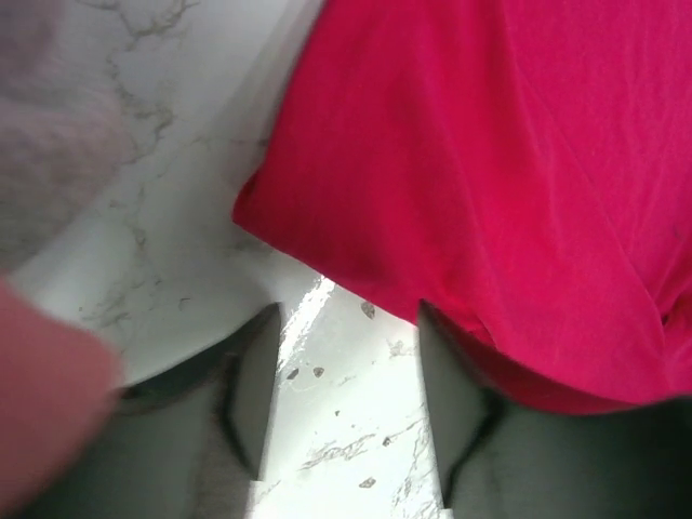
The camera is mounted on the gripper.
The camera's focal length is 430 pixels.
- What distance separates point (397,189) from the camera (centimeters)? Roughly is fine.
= 16
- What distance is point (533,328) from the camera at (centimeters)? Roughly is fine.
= 25
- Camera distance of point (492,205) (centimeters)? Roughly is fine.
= 20
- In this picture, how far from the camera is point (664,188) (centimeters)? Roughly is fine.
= 30
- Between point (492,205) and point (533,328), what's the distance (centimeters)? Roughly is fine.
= 10
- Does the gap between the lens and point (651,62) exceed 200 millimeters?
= yes
